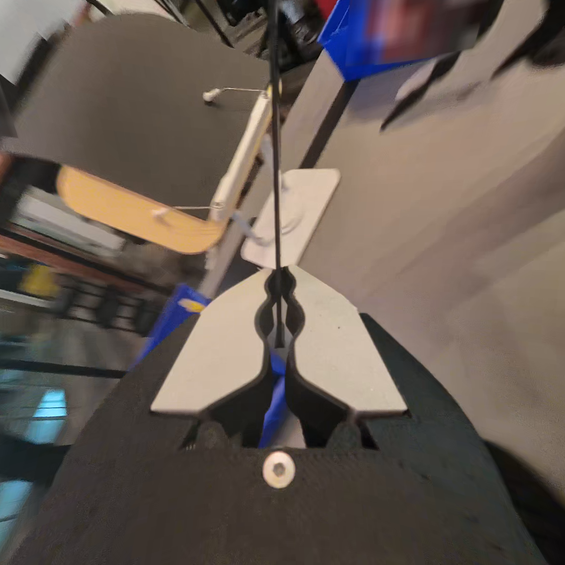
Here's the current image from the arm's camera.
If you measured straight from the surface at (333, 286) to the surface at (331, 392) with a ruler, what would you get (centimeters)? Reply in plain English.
The vector from the surface at (333, 286) to the surface at (331, 392) has a length of 35 centimeters.

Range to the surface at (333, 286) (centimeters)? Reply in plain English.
The image puts the surface at (333, 286) at a depth of 41 centimeters.

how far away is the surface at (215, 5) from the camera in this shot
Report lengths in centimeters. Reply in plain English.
The camera sees the surface at (215, 5) at a depth of 391 centimeters.

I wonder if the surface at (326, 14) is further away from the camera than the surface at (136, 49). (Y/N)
Y

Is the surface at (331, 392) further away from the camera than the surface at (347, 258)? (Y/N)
N

